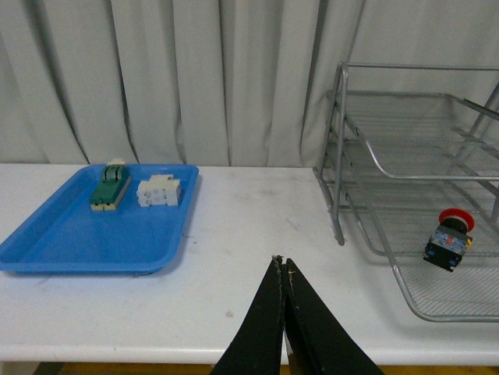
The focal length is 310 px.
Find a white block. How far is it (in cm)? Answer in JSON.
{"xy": [159, 191], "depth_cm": 59.7}
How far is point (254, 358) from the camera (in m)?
0.06
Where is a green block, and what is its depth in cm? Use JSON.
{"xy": [108, 188], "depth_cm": 60.9}
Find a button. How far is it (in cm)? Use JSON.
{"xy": [449, 240], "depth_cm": 34.2}
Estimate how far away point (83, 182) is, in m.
0.66
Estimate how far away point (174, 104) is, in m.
0.66
